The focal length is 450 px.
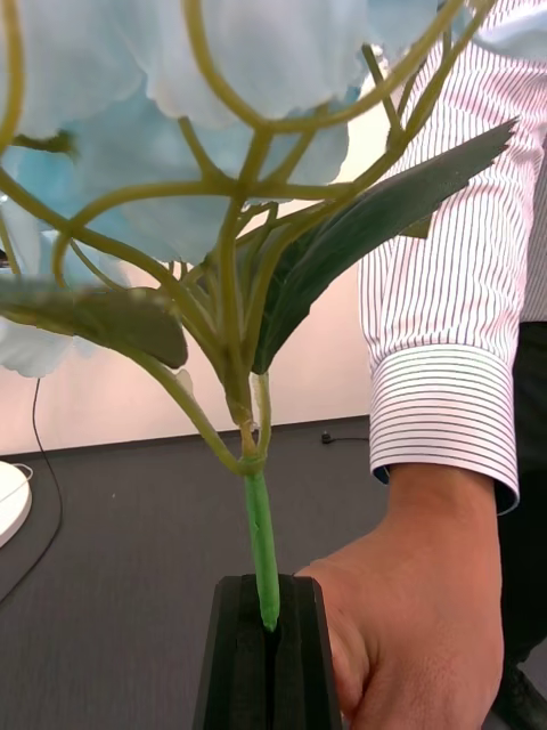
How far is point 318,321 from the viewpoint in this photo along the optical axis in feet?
6.106

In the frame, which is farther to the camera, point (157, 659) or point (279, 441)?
point (279, 441)

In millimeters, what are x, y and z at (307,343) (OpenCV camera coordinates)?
(153, -91, 1898)

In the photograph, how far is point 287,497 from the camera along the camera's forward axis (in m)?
1.655

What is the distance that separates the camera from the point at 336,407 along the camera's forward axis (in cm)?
211.3

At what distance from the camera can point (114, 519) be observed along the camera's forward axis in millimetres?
1512

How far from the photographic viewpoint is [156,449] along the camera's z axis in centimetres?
186.3

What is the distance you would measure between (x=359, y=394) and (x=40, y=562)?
4.699 ft

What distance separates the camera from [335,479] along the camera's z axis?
5.792 feet

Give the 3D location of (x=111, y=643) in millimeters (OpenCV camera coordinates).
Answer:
(-412, 719, 1140)

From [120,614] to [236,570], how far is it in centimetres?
34.4

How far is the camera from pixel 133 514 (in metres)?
1.533

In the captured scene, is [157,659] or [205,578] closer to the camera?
[157,659]

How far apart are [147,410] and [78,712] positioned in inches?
40.33

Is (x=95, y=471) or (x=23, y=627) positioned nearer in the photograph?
(x=23, y=627)

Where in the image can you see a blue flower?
(229,78)

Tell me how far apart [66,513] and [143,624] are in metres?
0.522

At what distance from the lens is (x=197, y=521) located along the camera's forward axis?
4.993ft
